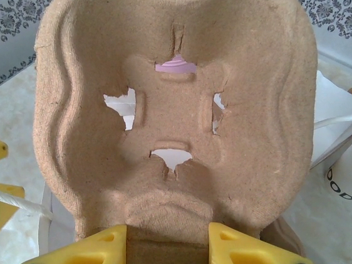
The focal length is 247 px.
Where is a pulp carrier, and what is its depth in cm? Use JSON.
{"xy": [172, 116], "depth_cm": 12.9}
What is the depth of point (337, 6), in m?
0.481
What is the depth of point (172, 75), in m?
0.127
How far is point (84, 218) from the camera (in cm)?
9.1
